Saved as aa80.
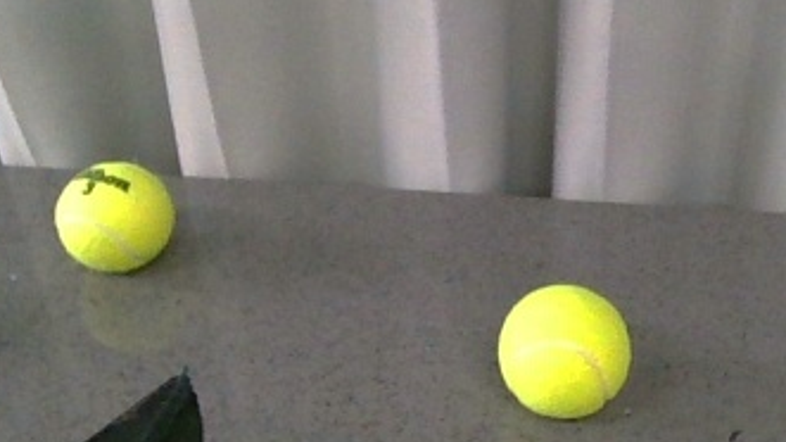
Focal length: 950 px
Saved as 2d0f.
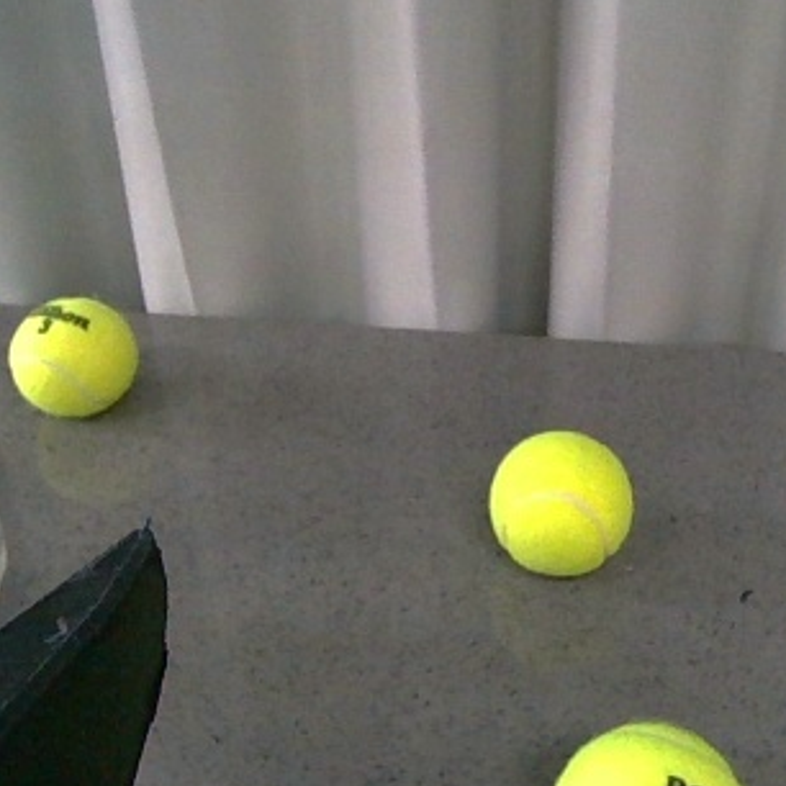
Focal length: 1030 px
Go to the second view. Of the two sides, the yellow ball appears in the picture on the left.
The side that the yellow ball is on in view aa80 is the left.
